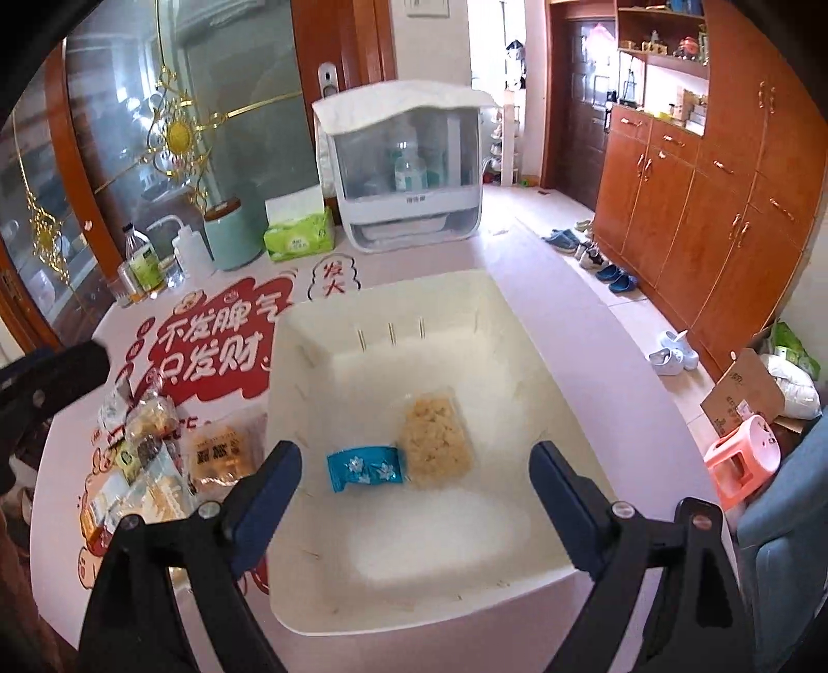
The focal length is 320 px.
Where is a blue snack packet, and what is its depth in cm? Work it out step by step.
Pixel: (365, 467)
Edge pixels: (328, 472), (402, 462)
Span in the image = √((402 - 328)² + (472 - 462)²) = 75 px
True span ≈ 6.7 cm
Distance = focal length × true span / span in the image = 320 × 6.7 / 75 = 28.6 cm
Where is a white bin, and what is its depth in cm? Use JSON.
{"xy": [383, 306], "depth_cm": 35.2}
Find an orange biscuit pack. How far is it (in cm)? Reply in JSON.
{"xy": [219, 455], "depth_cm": 25.8}
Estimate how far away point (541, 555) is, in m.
0.221
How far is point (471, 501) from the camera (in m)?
0.264
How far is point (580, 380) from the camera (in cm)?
34.3
